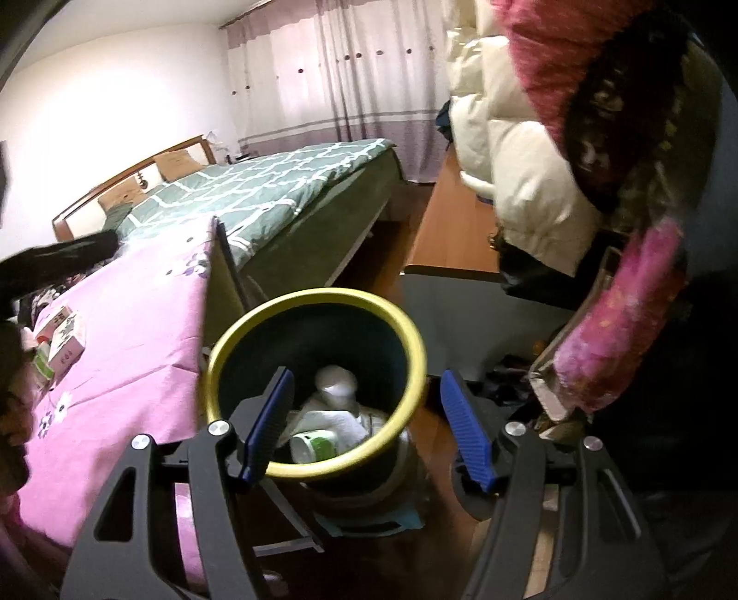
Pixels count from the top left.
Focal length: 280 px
camera to point column 209, row 126 distance pls
Use a full sentence. Answer: Point column 209, row 126 sits 240.3 centimetres from the camera.
Please determine how far apart the bin at column 322, row 295 and the green-and-white container at column 318, row 445 are. Use a full sentence. Answer: Going straight from the bin at column 322, row 295 to the green-and-white container at column 318, row 445 covers 18.6 centimetres.
Need depth of the green-and-white container at column 318, row 445 from the camera. Use a full sentence. Answer: The green-and-white container at column 318, row 445 appears at a camera distance of 31.2 centimetres.
So how far away from us is the bin at column 322, row 295 in this picture? Use a full sentence. Answer: The distance from the camera to the bin at column 322, row 295 is 34.2 centimetres.
Depth to the cloth at column 128, row 332, please. Use a full sentence. Answer: The scene depth at the cloth at column 128, row 332 is 26.4 centimetres.
